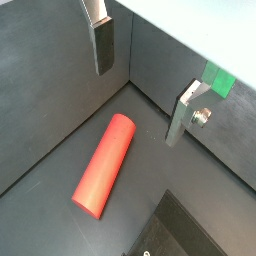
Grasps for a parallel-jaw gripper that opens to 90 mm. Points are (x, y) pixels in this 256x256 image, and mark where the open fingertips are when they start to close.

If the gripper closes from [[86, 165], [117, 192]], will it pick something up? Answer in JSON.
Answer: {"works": true}

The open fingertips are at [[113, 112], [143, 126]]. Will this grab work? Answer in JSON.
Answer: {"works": false, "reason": "slips"}

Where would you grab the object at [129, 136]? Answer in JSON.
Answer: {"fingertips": [[91, 154], [124, 173]]}

